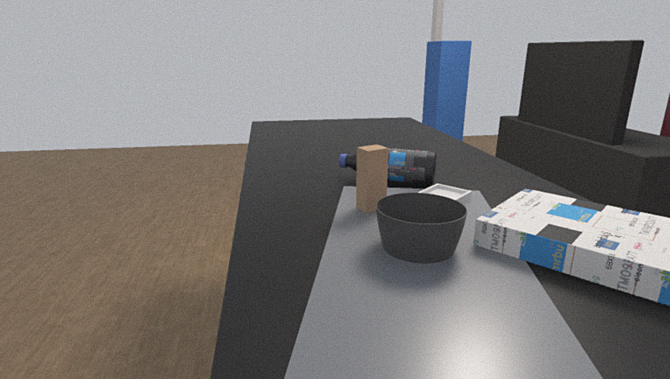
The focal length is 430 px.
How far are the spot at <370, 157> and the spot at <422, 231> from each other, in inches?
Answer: 8
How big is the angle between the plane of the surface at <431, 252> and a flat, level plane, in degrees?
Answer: 77
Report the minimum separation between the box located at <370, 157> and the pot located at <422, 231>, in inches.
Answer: 3
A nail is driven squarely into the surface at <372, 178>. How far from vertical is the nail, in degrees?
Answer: 90
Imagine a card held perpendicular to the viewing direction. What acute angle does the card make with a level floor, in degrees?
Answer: 72
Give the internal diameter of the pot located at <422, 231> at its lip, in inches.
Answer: 5
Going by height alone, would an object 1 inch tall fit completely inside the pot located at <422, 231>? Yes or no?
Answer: yes
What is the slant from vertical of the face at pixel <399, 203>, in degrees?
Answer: 8
